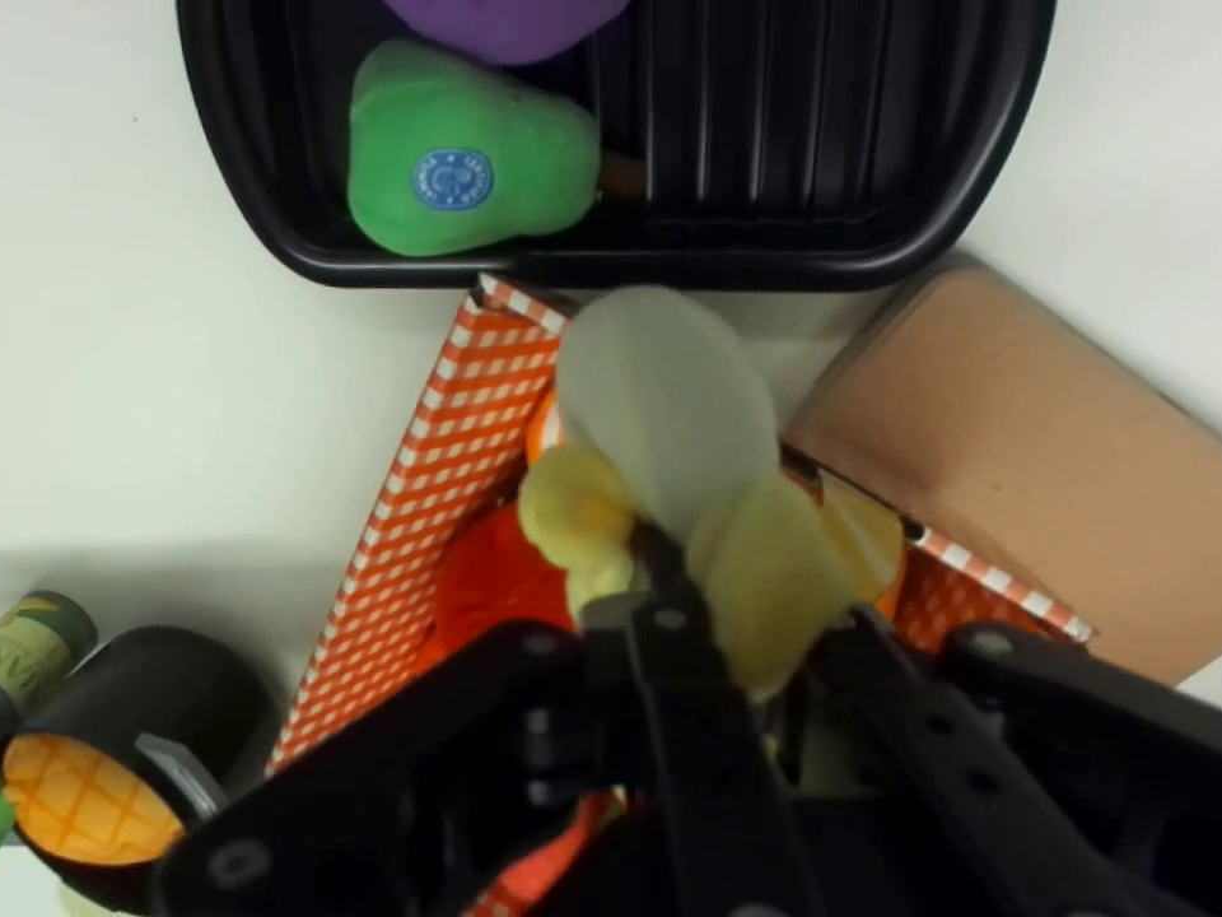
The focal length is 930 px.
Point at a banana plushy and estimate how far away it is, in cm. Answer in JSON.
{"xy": [662, 460], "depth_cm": 15.3}
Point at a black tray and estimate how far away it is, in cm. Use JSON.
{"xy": [815, 116], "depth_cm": 29.6}
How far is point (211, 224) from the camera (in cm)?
36.0
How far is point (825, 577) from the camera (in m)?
0.13
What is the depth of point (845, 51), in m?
0.29
